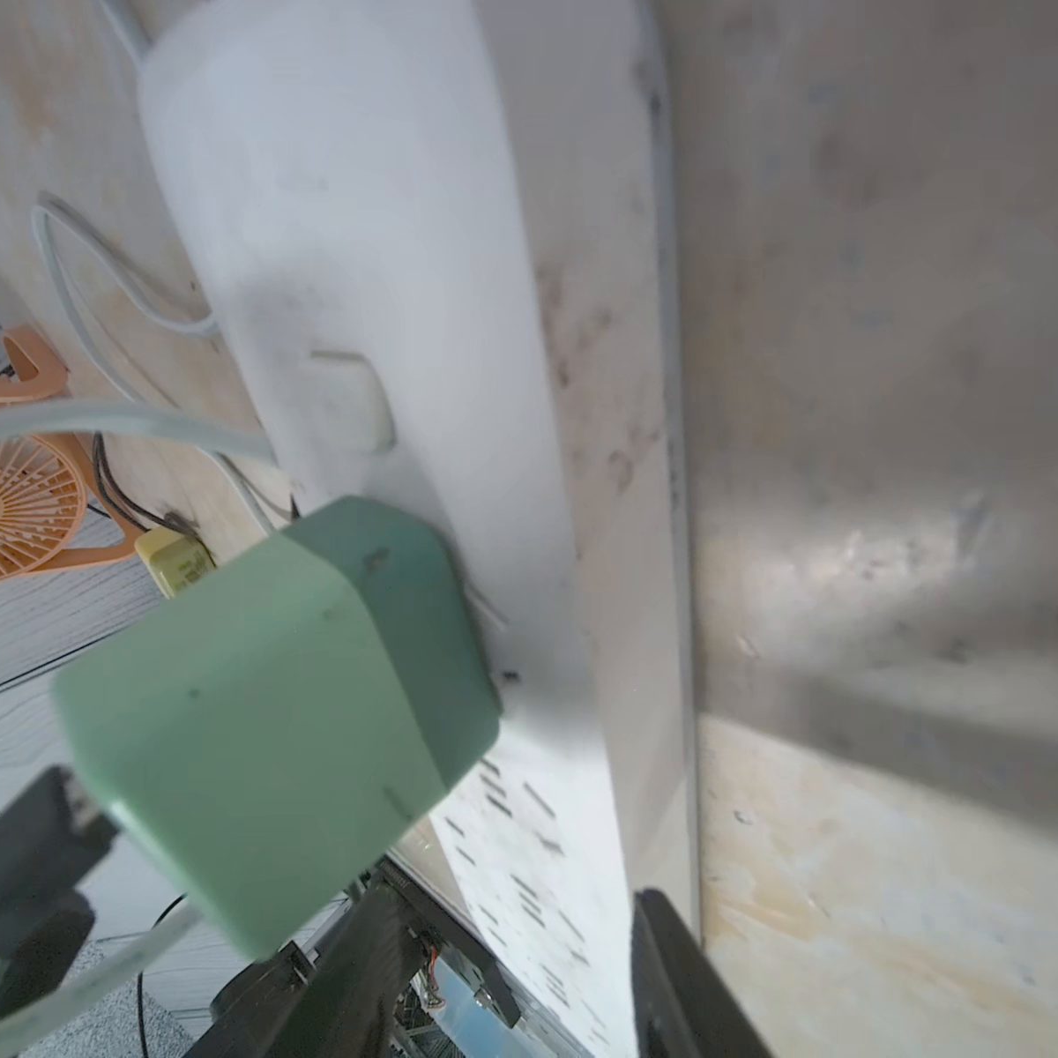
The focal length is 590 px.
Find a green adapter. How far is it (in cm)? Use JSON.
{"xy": [276, 721], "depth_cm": 6.8}
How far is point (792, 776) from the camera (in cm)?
9.7
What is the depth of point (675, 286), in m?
0.067
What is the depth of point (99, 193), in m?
0.185
